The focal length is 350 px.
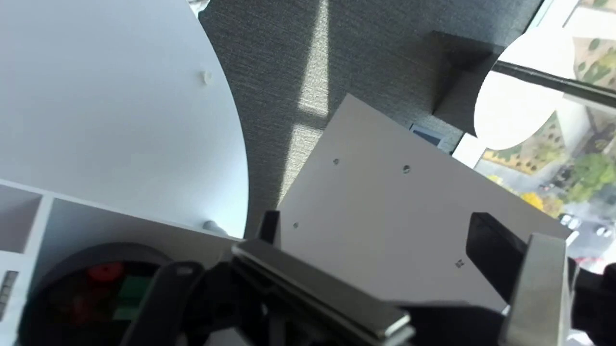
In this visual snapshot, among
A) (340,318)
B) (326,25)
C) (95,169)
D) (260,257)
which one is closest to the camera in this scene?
(340,318)

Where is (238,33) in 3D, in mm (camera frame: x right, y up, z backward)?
(-223, 446, -1110)

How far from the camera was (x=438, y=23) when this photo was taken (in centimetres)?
138.5

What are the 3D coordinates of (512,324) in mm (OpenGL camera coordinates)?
(47, -35, -83)

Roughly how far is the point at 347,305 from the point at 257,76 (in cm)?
119.5

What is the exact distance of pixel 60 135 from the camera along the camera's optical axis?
15.47 inches

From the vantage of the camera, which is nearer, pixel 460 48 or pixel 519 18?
pixel 460 48

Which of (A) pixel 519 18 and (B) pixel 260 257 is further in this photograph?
(A) pixel 519 18

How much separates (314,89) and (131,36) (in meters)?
0.974

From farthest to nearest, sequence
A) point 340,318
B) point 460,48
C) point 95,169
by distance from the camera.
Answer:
point 460,48 → point 95,169 → point 340,318

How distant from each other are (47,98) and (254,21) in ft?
2.790

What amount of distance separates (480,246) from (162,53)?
38.1 cm

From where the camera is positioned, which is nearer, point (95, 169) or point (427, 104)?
point (95, 169)

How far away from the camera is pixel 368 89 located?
140.9 cm

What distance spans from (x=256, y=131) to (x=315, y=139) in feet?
0.831

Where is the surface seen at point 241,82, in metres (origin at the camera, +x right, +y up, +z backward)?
(-0.230, 0.313, -1.189)

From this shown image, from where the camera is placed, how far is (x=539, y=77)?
1.420 m

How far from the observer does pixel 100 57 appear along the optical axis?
1.230ft

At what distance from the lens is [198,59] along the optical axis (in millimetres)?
417

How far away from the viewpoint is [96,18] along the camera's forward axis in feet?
1.176

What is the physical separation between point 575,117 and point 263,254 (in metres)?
2.061

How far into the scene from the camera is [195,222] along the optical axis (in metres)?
0.520

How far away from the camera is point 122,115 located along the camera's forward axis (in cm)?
41.0
